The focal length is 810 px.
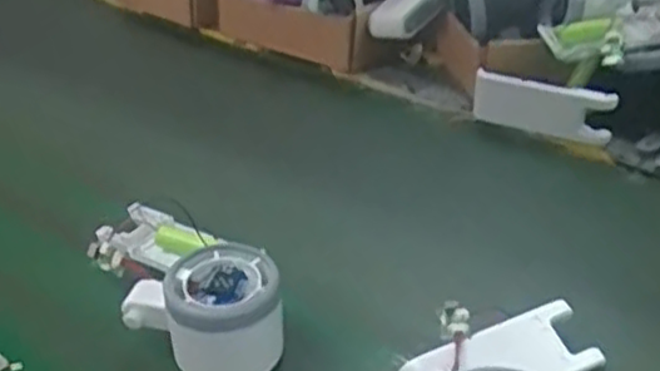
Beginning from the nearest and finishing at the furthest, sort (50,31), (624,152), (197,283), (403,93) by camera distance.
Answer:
(197,283) → (624,152) → (403,93) → (50,31)

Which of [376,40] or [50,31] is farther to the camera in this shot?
[50,31]

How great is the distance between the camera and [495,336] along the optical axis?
41.2 centimetres

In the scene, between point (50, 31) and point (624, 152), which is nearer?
point (624, 152)

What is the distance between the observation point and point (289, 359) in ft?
1.416

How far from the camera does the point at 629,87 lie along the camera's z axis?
0.594 meters

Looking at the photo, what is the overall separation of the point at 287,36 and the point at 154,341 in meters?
0.387

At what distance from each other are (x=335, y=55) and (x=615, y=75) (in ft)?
0.787

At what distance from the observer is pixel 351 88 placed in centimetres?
70.2

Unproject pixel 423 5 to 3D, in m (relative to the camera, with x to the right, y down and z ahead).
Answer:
(0.079, -0.151, 0.685)

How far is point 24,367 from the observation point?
41.7 centimetres

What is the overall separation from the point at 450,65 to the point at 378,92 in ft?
0.288

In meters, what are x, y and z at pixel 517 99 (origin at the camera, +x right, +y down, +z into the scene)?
(0.142, -0.065, 0.620)

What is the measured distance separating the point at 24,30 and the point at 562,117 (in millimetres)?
617

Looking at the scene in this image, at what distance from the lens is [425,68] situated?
29.29 inches

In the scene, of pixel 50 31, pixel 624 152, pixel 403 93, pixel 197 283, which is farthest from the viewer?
pixel 50 31

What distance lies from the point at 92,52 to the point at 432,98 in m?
0.435

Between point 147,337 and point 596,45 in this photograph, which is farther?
point 596,45

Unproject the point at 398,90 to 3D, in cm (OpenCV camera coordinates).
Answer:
(5.8, -8.0, 69.2)

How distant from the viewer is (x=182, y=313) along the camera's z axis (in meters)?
0.398

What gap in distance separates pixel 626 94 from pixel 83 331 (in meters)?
0.411

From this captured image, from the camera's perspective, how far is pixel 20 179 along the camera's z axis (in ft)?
2.902

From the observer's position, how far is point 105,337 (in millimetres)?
426
